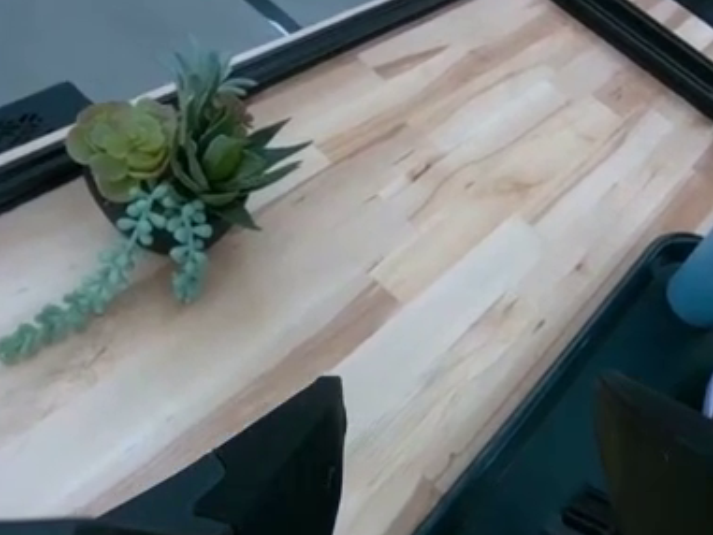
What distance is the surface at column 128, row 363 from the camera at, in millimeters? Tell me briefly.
The camera is 384 mm from the surface at column 128, row 363.

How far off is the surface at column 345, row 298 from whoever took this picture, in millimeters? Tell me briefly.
It's roughly 441 mm from the lens.

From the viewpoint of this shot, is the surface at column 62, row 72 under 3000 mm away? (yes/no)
Yes.

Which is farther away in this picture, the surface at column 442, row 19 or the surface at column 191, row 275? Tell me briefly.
My answer is the surface at column 442, row 19.

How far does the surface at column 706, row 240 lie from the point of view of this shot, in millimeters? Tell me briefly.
It's about 459 mm away.

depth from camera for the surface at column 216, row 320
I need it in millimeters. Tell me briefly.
412 mm, roughly.

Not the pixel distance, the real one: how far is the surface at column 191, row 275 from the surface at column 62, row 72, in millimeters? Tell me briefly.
~1532 mm

